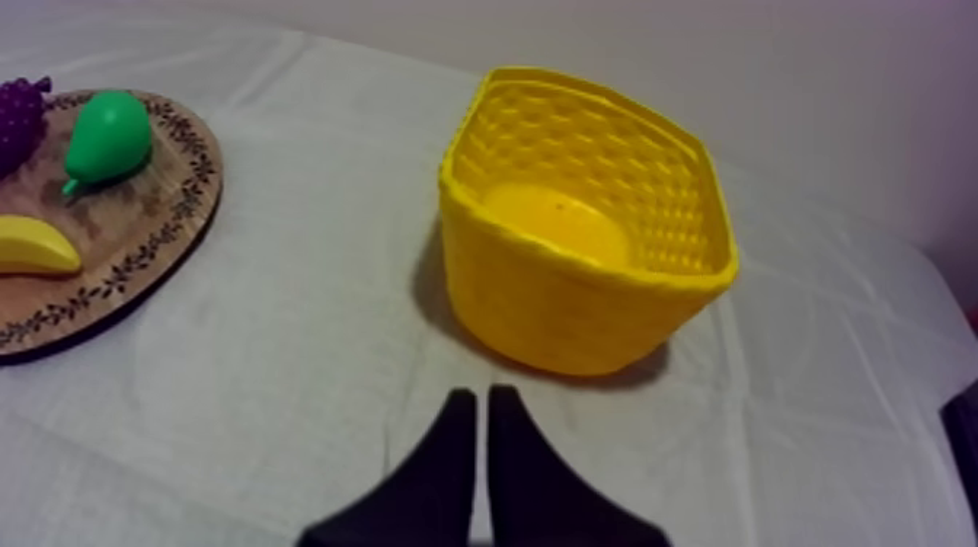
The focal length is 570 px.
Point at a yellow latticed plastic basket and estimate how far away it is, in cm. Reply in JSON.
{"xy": [588, 236], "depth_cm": 45.9}
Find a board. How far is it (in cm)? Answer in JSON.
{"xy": [134, 224], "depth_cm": 33.0}
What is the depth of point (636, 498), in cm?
30.1
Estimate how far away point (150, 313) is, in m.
0.291
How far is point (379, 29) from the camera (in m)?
0.595
